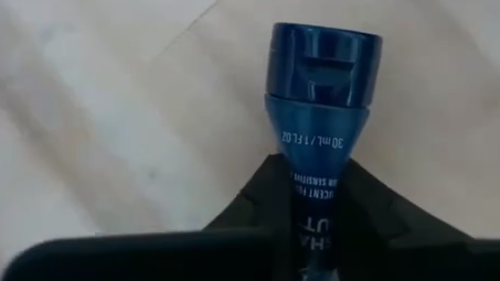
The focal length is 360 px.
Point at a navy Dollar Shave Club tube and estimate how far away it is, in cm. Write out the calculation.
Location: (323, 58)
Opposite edges: (298, 238), (328, 27)
Size in pixels = √((328 − 298)² + (238 − 27)²) = 213 px
Real size ≈ 5.1 cm
Distance = focal length × real size / size in pixels = 360 × 5.1 / 213 = 8.6 cm
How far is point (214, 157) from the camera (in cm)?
11.7
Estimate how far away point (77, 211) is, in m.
0.122
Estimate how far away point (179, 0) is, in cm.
11.7
